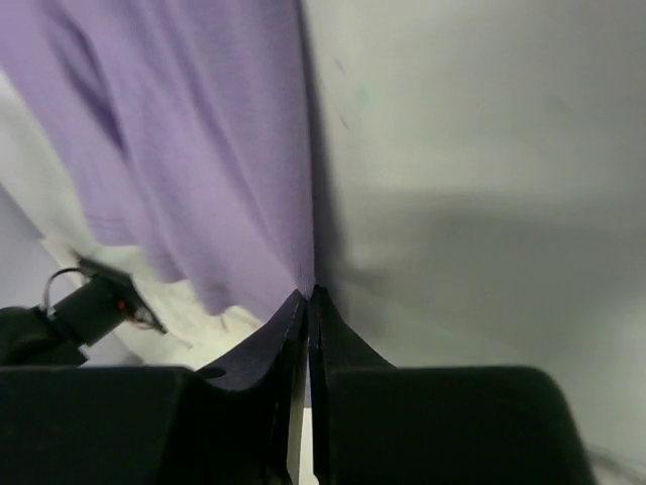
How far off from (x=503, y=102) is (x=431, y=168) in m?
0.024

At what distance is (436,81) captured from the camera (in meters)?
0.085

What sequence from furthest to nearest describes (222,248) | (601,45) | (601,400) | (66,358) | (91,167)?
(66,358)
(91,167)
(222,248)
(601,400)
(601,45)

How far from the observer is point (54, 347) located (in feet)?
1.327

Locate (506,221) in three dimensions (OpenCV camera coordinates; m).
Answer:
(0.044, -0.006, 0.096)

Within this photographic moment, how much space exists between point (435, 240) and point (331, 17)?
0.208 ft

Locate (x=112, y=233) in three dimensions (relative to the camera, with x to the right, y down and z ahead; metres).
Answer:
(-0.160, -0.009, 0.299)

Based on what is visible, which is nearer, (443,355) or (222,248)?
(443,355)

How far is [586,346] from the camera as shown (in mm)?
104

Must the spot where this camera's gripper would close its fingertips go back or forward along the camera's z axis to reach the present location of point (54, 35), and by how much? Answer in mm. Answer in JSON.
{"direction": "forward", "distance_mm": 29}

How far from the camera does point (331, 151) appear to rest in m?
0.117

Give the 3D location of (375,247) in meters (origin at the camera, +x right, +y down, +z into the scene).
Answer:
(0.017, 0.001, 0.131)

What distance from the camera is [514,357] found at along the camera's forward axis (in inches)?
4.84

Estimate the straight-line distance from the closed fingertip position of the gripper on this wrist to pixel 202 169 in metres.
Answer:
0.070

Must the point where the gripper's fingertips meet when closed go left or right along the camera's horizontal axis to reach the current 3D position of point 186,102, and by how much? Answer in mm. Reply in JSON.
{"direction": "left", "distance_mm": 44}

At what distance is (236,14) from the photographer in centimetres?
10.4

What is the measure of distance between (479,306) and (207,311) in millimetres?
171

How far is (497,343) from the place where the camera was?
0.406ft

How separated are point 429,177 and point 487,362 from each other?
0.230 feet

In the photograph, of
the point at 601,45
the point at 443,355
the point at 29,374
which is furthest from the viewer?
the point at 443,355

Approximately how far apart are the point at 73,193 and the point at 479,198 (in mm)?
345

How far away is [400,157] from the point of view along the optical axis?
0.338 feet

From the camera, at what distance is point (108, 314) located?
0.447 meters

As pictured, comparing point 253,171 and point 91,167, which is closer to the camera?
point 253,171

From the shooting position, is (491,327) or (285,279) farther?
(285,279)

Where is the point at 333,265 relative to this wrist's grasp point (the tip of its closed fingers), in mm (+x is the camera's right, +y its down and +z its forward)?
(8, -12, 4)

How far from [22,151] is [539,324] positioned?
1.403 feet
